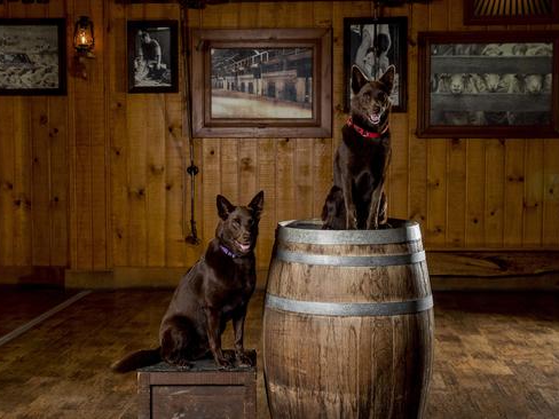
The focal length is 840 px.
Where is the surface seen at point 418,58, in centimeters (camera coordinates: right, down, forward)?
(110, -119, 665)

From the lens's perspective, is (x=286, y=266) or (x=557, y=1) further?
(x=557, y=1)

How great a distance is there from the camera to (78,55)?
672 centimetres

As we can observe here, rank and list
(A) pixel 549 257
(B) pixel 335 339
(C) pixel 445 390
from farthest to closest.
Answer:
(A) pixel 549 257, (C) pixel 445 390, (B) pixel 335 339

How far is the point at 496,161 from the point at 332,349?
14.3 ft

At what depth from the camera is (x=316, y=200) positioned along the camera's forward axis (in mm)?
6830

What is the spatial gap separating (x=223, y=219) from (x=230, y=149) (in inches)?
153

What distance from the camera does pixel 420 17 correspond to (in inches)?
262

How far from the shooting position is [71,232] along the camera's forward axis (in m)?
6.88

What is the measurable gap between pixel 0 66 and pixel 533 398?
505 centimetres

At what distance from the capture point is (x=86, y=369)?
14.1 feet

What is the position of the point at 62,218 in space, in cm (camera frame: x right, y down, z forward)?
(-181, 7, 701)

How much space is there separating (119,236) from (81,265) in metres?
0.39

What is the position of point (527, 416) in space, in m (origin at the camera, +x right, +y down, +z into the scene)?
(1.04, 0.87, 3.52)

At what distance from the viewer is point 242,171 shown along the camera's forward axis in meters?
6.83

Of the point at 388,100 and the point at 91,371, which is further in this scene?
the point at 91,371

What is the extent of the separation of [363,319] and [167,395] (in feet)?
2.52

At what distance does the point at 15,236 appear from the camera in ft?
23.0

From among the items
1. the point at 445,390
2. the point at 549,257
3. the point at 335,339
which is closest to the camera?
the point at 335,339

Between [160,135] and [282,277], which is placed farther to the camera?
[160,135]

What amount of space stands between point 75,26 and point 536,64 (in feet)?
12.0

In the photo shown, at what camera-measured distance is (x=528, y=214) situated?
675 cm

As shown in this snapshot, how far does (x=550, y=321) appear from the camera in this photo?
5.58 meters
